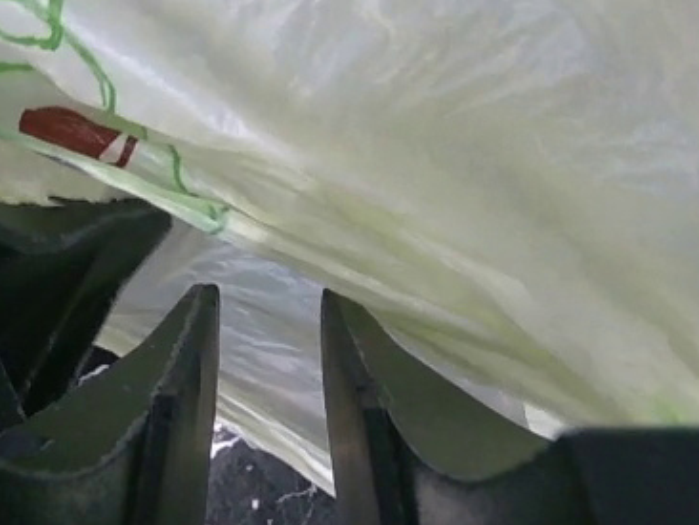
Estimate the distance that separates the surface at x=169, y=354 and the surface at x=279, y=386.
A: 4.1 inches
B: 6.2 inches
A
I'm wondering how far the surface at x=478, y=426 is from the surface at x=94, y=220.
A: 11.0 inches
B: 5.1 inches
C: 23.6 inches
B
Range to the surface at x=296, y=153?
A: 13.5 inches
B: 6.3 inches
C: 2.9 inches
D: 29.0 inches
B
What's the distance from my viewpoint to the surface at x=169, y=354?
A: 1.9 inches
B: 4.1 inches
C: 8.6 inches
B
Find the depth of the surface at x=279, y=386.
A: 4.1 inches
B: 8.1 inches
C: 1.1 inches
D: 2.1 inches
B
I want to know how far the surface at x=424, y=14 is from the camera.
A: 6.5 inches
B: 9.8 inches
A
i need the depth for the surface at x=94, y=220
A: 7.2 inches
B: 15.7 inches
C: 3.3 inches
A
